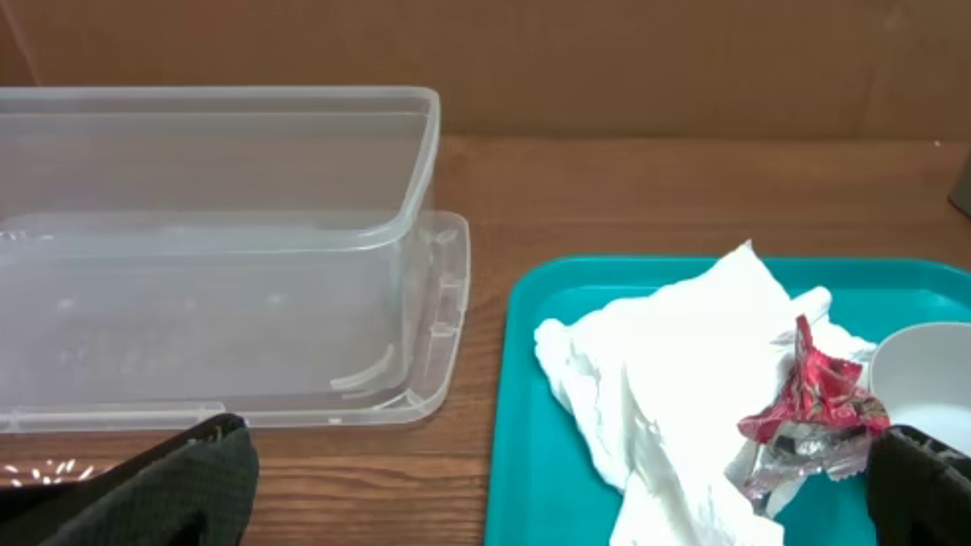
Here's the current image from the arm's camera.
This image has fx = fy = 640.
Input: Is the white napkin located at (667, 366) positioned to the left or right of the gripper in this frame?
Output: Right.
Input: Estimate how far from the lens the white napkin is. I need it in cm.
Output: About 31.3 cm.
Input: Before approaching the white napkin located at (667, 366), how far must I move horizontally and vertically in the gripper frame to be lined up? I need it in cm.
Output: Right: 4.9 cm, then down: 12.8 cm.
